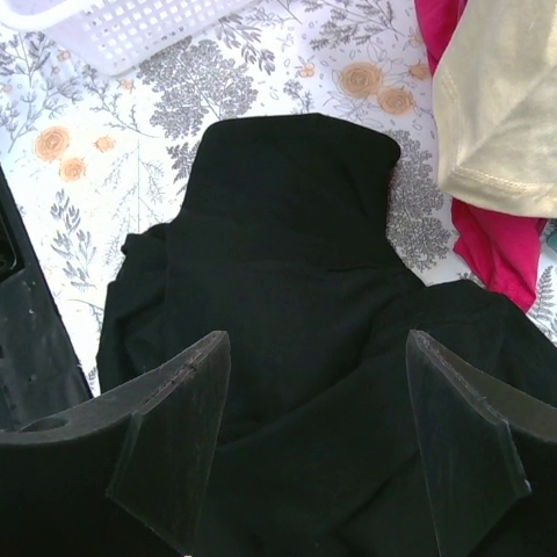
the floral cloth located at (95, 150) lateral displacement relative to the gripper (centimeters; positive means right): -21.7
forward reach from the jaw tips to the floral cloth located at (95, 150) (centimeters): 29.4
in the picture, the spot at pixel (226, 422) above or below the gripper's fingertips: below
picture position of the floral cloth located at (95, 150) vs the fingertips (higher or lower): higher
